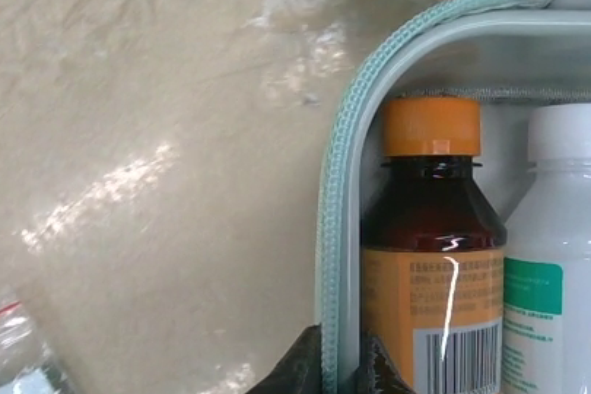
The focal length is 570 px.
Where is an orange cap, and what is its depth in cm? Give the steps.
Pixel: (419, 124)
Edges: (384, 127), (478, 125)
Span in the image = √((478 − 384)² + (127 − 125)²) = 94 px
Physical span ≈ 2.6 cm
Distance from the camera = focal length × physical span / span in the image = 570 × 2.6 / 94 = 15.8 cm
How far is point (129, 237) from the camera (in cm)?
19.1
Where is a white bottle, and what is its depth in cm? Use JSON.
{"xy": [581, 247], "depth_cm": 15.7}
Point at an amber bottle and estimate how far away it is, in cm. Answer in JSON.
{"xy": [432, 237], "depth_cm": 14.9}
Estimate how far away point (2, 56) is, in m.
0.178
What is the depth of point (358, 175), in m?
0.116
